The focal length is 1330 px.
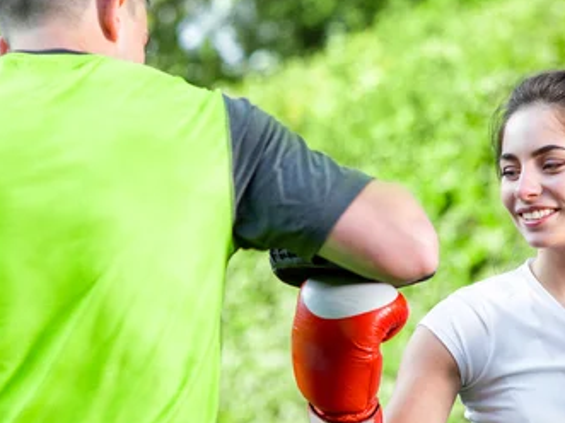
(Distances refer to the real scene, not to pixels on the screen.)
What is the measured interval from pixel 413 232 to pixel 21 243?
1.87ft

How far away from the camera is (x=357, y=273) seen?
6.92 feet

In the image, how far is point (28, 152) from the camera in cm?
188

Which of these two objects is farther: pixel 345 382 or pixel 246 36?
pixel 246 36

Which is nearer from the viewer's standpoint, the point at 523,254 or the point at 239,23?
the point at 523,254

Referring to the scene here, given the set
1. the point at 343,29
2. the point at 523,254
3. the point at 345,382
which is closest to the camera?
the point at 345,382

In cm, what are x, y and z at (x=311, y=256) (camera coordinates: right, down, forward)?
(4, 7, 201)

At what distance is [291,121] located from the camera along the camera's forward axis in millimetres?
10026

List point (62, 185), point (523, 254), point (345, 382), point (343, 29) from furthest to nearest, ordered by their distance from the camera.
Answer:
1. point (343, 29)
2. point (523, 254)
3. point (345, 382)
4. point (62, 185)

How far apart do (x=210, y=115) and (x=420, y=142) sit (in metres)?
5.68

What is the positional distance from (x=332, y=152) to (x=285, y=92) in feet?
7.83

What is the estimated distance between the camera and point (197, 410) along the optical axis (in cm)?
193

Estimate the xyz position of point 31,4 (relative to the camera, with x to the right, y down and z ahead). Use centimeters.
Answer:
(-38, -32, 205)

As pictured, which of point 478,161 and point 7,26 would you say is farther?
point 478,161

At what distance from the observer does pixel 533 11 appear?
287 inches

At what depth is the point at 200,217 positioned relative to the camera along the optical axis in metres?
1.93

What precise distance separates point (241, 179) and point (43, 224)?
298 millimetres

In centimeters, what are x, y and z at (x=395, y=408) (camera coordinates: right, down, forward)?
(23, 39, 264)

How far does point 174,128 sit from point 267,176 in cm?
16

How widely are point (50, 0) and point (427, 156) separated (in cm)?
541

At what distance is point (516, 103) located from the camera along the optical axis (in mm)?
2844

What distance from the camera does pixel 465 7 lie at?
53.7 feet

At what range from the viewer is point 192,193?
1924mm
